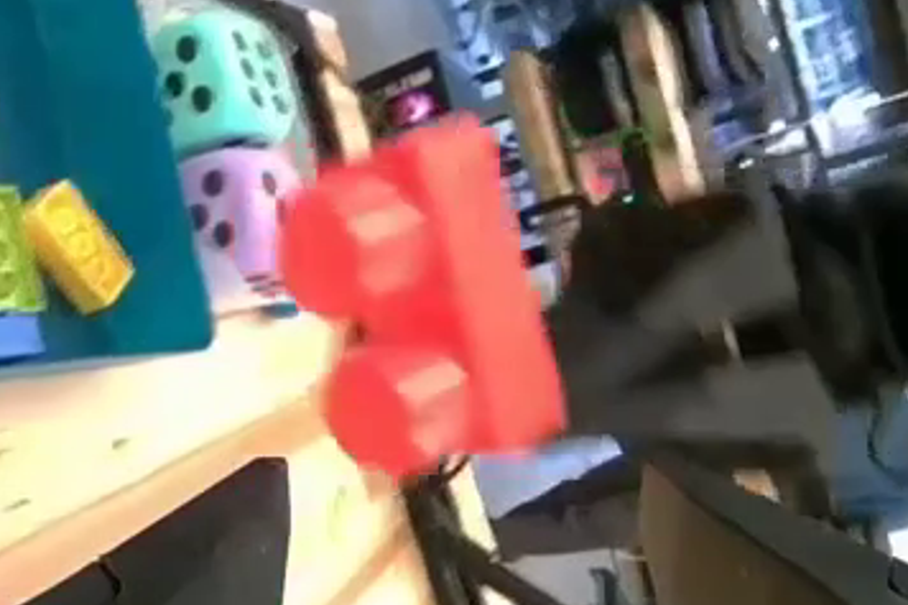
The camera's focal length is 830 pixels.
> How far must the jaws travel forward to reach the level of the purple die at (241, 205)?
about 40.6 centimeters
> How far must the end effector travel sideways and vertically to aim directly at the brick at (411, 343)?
left by 0.9 centimeters, then up by 0.3 centimeters
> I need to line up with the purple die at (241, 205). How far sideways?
left by 11.0 centimeters
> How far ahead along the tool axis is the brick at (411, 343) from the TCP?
about 5.2 centimeters
